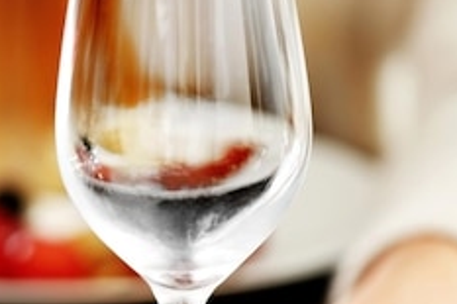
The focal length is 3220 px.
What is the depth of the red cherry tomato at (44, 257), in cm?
127.8
